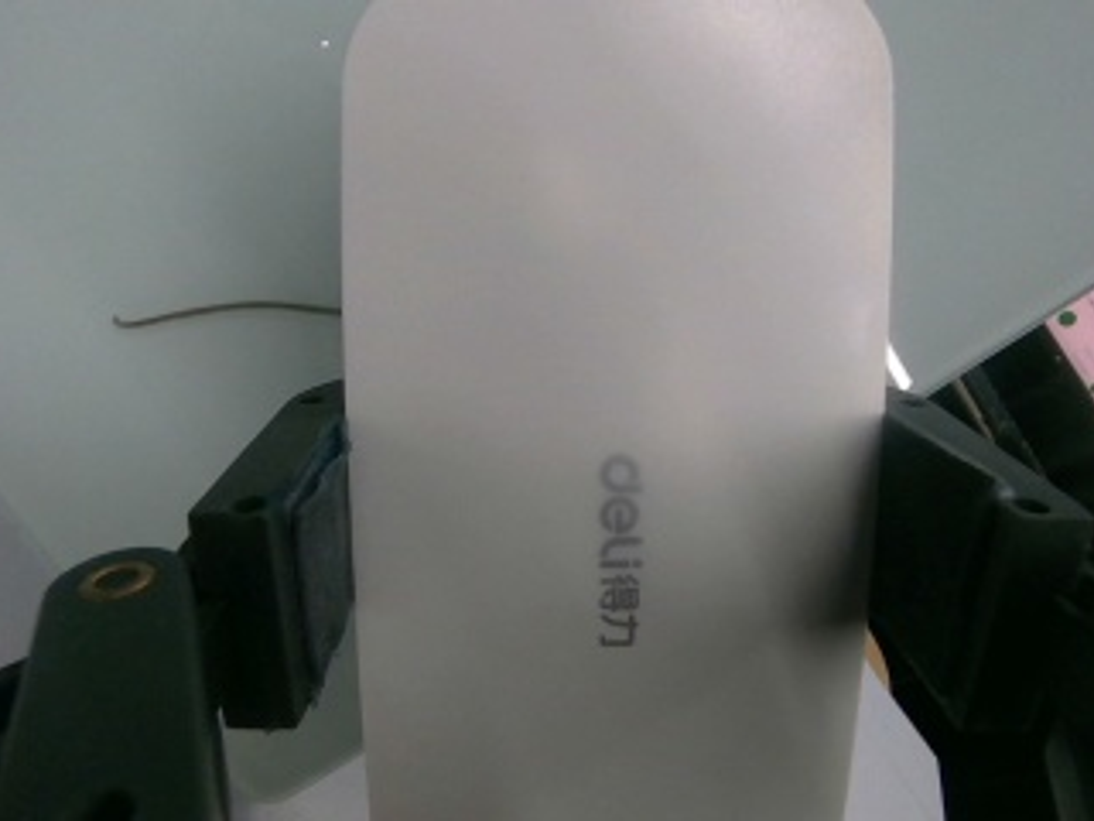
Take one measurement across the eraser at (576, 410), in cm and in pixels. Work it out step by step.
Physical span ≈ 6.3 cm
Opposite edges: (350, 410), (883, 410)
Span in the image = 883 − 350 = 533 px
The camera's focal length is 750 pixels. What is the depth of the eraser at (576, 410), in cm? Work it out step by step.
Depth = focal length × physical span ÷ span in the image = 750 × 6.3 ÷ 533 = 8.9 cm
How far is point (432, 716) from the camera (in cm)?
9.2
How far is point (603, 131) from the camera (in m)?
0.09
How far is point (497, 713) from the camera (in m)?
0.09
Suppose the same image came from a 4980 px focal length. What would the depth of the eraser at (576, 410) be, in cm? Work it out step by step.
Depth = focal length × physical span ÷ span in the image = 4980 × 6.3 ÷ 533 = 58.9 cm
